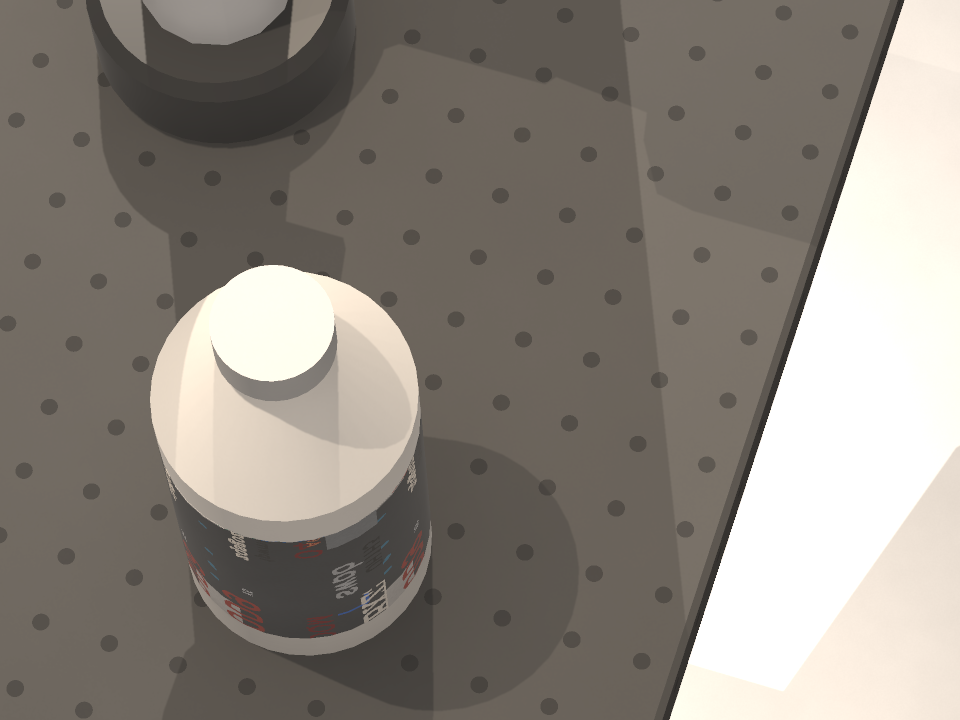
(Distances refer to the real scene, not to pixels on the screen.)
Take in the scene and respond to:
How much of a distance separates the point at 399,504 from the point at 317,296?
0.269 feet

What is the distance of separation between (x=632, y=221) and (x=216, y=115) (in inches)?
4.72

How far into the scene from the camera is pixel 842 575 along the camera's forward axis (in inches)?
75.14

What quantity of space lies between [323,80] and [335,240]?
0.148 feet

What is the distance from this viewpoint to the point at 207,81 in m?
1.157

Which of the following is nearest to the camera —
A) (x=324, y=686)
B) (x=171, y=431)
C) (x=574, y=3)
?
(x=171, y=431)

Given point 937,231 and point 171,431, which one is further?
point 937,231

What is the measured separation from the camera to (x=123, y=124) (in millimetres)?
1191

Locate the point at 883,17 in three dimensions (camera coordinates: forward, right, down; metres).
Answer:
(1.198, 0.115, -0.098)

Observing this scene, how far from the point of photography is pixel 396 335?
3.431 ft

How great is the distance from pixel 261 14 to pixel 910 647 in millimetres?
816

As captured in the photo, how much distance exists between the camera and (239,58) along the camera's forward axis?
115.9 cm

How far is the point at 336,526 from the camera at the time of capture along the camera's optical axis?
3.419 ft

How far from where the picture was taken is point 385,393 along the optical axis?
1.031m

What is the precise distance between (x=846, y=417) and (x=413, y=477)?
89.2 centimetres

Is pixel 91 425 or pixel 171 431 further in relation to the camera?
pixel 91 425

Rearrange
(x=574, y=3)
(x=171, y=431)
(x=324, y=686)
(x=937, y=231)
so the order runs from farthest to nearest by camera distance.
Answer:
(x=937, y=231) → (x=574, y=3) → (x=324, y=686) → (x=171, y=431)

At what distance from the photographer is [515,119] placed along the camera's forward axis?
1.189m

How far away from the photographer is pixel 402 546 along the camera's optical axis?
1.091 metres

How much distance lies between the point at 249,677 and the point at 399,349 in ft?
0.428

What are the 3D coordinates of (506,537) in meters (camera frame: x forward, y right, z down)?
(1.142, 0.007, 0.048)

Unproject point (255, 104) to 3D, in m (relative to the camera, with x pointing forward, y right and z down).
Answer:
(1.164, -0.062, -0.071)
